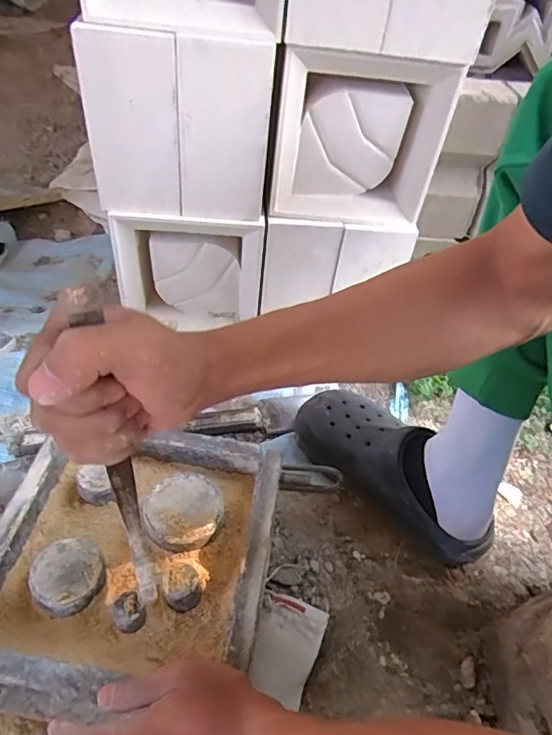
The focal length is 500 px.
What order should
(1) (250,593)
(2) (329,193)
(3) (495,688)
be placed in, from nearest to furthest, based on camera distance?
(1) (250,593), (3) (495,688), (2) (329,193)

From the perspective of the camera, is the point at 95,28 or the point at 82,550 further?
the point at 95,28

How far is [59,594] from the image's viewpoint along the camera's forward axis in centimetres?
39.8

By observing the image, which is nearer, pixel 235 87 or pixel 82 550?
pixel 82 550

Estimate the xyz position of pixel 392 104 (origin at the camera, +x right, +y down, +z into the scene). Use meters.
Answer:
(0.136, -0.308, 0.583)

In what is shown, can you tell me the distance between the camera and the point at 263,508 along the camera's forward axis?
0.468 m

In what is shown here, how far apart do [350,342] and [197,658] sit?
28.7 centimetres

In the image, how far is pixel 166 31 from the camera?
0.499 m

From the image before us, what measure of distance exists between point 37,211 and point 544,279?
916 millimetres

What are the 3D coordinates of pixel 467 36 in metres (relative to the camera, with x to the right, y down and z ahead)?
(0.199, -0.344, 0.517)

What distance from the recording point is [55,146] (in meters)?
1.176

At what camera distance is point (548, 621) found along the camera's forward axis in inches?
18.14

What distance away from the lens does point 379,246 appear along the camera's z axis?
0.691m

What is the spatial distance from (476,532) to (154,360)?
453mm

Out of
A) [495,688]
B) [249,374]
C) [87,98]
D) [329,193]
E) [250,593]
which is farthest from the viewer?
[329,193]

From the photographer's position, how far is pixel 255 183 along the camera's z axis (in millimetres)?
615

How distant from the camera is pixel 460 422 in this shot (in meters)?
0.526

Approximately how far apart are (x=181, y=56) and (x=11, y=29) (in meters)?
1.501

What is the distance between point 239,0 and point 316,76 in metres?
0.108

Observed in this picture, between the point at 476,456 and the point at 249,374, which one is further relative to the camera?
the point at 476,456

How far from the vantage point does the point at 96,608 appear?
41.5 centimetres

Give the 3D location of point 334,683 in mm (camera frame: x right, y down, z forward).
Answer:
(57, 307, 482)

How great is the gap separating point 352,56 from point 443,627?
0.616 metres
